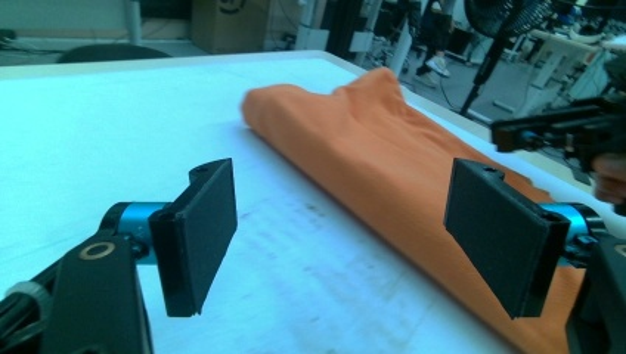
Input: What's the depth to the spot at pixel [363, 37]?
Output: Looks like 2358 millimetres.
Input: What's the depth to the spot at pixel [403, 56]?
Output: Looks like 2142 millimetres.
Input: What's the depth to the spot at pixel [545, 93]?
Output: Looks like 2510 millimetres.
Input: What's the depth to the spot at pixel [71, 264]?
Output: Looks like 60 millimetres.
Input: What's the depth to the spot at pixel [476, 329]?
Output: Looks like 184 millimetres.
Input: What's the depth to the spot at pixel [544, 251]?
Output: Looks like 69 millimetres.
